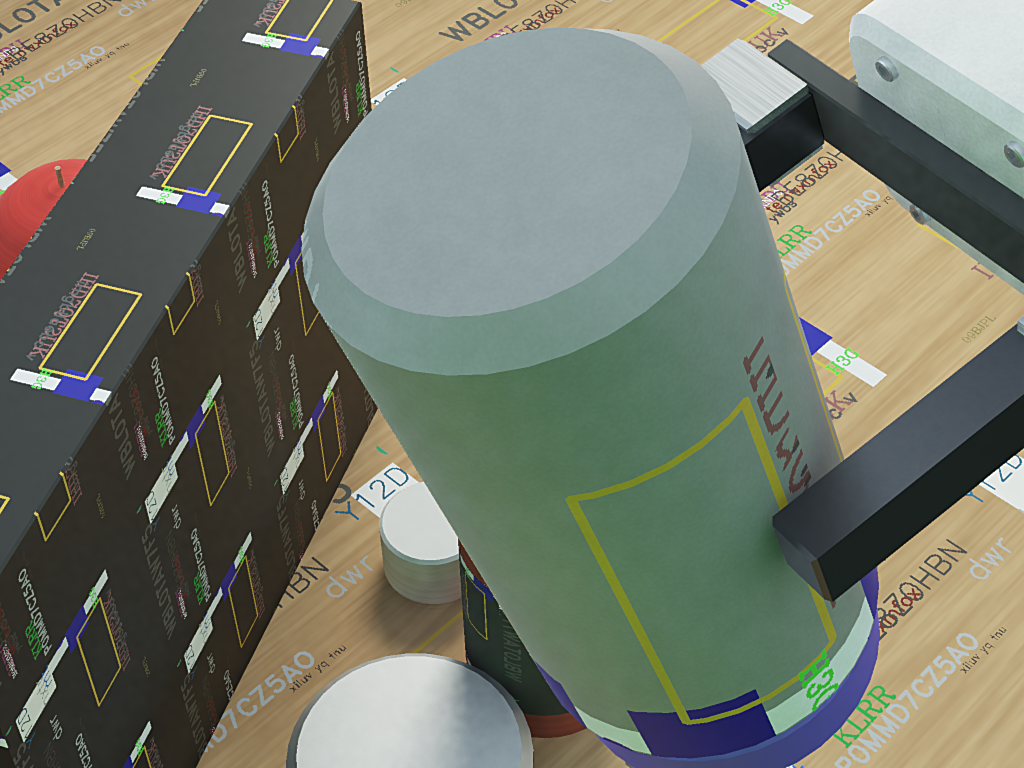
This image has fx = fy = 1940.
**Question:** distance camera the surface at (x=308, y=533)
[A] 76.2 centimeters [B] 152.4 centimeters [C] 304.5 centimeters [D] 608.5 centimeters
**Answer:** A

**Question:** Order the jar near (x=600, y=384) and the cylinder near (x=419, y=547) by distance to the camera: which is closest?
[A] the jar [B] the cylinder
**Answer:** A

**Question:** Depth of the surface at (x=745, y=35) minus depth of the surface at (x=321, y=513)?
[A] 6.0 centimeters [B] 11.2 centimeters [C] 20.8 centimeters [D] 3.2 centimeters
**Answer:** C

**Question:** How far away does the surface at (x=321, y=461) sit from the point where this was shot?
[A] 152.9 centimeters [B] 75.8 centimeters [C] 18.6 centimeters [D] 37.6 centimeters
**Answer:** B

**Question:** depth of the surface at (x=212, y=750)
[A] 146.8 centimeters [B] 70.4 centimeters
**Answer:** B

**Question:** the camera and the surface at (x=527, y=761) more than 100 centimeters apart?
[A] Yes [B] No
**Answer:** B

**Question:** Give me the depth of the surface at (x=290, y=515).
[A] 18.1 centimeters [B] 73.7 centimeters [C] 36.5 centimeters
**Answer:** B

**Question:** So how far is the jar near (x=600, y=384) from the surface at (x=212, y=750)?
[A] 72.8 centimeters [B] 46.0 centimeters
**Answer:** B

